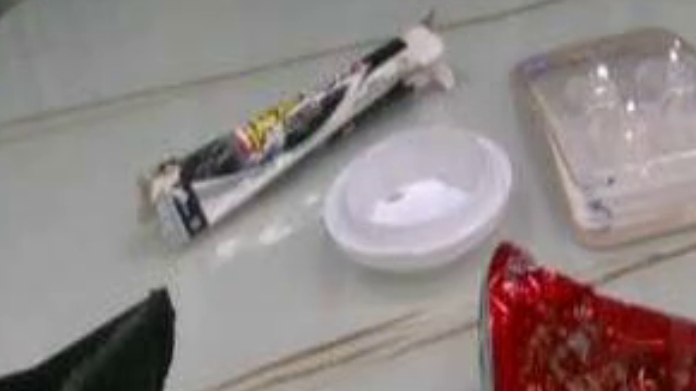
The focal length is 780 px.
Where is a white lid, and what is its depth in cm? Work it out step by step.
Position in the image: (418, 200)
Edge pixels: (327, 199), (507, 199)
Size in pixels = 507 - 327 = 180 px
Physical size ≈ 9.0 cm
Distance = focal length * physical size / size in pixels = 780 * 9.0 / 180 = 39.0 cm
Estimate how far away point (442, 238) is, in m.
0.37
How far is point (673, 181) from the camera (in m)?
0.37
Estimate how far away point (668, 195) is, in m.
0.37
